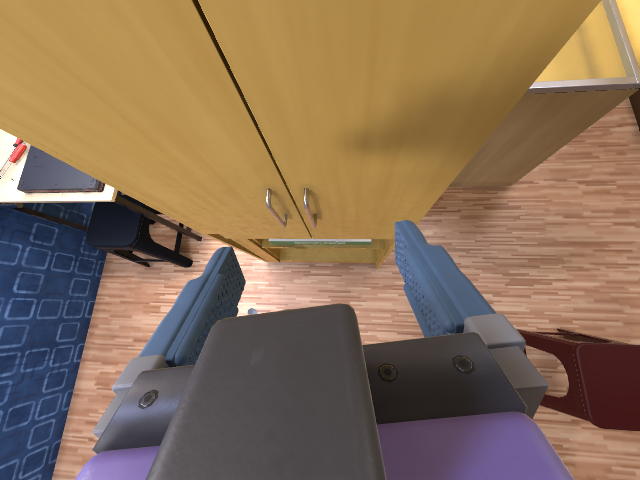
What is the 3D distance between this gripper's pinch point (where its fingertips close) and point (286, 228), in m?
0.614

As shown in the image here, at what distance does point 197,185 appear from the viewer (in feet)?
1.663

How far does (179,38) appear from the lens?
0.747ft

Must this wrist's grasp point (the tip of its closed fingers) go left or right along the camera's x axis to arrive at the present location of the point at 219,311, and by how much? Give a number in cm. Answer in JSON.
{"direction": "left", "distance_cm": 4.6}

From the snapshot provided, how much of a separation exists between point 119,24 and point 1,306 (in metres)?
1.744

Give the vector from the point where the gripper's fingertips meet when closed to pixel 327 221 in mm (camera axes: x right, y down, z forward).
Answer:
(22, -57, 532)

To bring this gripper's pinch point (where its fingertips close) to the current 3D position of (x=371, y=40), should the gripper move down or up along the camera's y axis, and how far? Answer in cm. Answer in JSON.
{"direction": "up", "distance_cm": 17.9}

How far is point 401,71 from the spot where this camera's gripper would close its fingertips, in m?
0.211

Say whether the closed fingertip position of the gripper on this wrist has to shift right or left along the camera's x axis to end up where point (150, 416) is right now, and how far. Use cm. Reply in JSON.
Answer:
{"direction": "left", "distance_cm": 3.8}

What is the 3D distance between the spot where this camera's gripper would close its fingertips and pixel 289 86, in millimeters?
206

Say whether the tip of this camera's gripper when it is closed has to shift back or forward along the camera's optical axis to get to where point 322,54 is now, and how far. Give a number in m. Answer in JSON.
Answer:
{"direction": "forward", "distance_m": 0.080}

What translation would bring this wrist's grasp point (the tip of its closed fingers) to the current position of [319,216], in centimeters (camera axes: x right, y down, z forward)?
(0.1, -6.7, 49.7)

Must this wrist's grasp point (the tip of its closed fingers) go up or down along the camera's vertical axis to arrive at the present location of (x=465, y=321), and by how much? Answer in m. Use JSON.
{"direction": "down", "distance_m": 0.018}

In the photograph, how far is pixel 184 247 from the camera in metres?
1.722

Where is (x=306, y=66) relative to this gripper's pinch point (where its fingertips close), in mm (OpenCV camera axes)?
(-10, -174, 92)

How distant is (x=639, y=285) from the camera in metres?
1.398

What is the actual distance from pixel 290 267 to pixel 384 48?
1.446 m

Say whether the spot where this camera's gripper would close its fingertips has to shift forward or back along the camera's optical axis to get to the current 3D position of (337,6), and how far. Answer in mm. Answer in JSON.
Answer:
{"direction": "forward", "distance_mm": 42}

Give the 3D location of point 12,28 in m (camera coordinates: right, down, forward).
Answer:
(-0.264, -0.181, 0.224)

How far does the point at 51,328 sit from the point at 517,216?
273.1 centimetres
